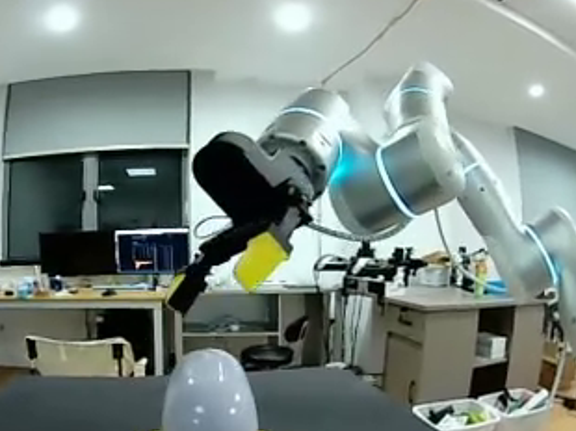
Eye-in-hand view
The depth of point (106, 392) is 55cm.
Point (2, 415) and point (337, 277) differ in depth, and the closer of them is point (2, 415).
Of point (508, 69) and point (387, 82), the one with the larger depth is point (387, 82).
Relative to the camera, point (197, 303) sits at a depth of 265cm.
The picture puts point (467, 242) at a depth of 317cm.
